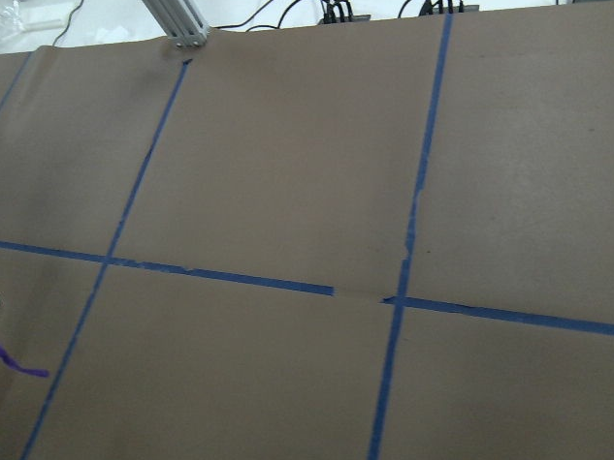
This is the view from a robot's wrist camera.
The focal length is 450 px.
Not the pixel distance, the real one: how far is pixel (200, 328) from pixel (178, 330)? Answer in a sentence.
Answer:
The segment joining pixel (200, 328) and pixel (178, 330) has a length of 2.8 centimeters.
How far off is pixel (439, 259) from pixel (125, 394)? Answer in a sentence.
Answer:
The segment joining pixel (125, 394) and pixel (439, 259) has a length of 38.4 centimeters.
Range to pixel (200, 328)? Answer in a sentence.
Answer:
The scene depth at pixel (200, 328) is 52.1 centimeters.
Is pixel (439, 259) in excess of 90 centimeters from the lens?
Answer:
no
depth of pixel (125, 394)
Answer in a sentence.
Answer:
The z-distance from the camera to pixel (125, 394) is 51.6 centimeters.
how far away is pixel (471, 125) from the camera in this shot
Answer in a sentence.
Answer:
Pixel (471, 125) sits 52.0 centimeters from the camera.
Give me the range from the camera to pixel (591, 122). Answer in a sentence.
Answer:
Pixel (591, 122) sits 47.8 centimeters from the camera.
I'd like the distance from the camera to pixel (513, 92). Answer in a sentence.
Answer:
Pixel (513, 92) appears at a camera distance of 52.2 centimeters.
